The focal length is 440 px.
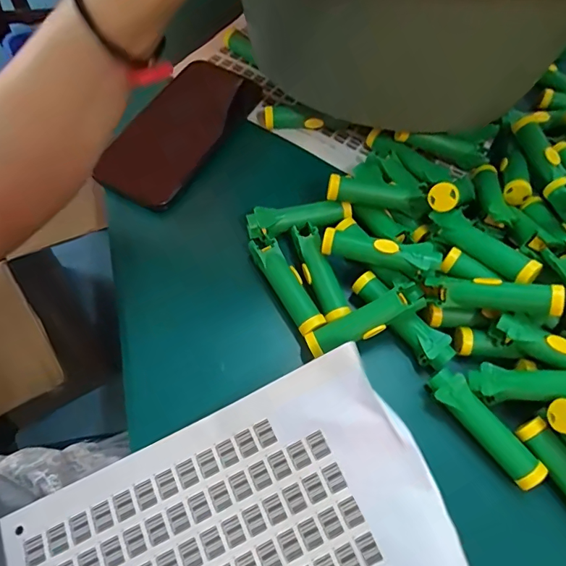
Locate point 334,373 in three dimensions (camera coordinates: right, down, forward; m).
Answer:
(0.031, 0.055, 0.267)

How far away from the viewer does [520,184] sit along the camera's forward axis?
1.112 feet

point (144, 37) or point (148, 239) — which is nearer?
point (144, 37)

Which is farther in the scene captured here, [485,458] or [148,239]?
[148,239]

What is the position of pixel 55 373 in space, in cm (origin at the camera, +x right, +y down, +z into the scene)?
(-30.1, 11.9, 58.8)

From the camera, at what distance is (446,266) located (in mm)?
307

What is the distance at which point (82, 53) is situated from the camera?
0.731ft

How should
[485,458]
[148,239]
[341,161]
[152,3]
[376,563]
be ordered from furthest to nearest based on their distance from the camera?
[341,161] > [148,239] > [485,458] > [376,563] > [152,3]

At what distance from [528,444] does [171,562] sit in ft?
0.726

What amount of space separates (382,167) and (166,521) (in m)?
0.299

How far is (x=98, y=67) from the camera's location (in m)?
0.231

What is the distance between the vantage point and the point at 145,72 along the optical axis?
9.10 inches

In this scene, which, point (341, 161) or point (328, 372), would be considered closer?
point (328, 372)

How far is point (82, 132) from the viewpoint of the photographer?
26.6 centimetres

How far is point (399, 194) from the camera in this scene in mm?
327

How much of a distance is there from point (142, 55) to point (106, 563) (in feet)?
0.911

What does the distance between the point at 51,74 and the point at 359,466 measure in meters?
0.273

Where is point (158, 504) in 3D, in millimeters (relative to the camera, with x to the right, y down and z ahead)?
(-73, 130, 261)

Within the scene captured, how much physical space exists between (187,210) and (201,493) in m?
0.207

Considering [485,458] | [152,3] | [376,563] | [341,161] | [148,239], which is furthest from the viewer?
[341,161]

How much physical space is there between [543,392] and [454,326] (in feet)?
0.220

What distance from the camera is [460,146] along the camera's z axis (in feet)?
1.208

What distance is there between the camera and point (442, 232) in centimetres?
32.0
